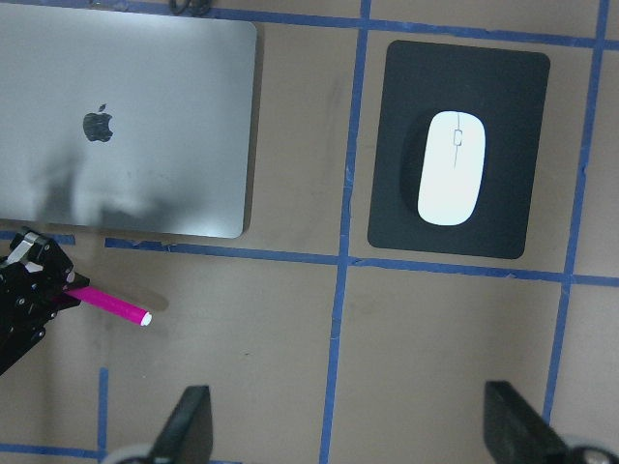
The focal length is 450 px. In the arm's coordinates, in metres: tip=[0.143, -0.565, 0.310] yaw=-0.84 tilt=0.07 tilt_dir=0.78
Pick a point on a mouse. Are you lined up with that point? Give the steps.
Mouse: at (455, 155)
Going straight down, the gripper lands at: (325, 273)
Offset right in the image ≈ 0.128 m
Offset up in the image ≈ 0.116 m
Image right, in the arm's axes = (cos(yaw), sin(yaw)) = (cos(-0.84), sin(-0.84)) = (0.667, -0.745)
Image up, in the arm's axes = (-sin(yaw), cos(yaw)) = (0.745, 0.667)
Move = offset right × image right + offset up × image up = 0.128 × (0.667, -0.745) + 0.116 × (0.745, 0.667) = (0.172, -0.018) m
New position = tip + move = (0.143, -0.565) + (0.172, -0.018) = (0.315, -0.583) m
Distance to move = √(0.172² + (-0.018)²) = 0.173 m
Lined up (within 0.02 m)? 0.173 ≥ 0.02, so no
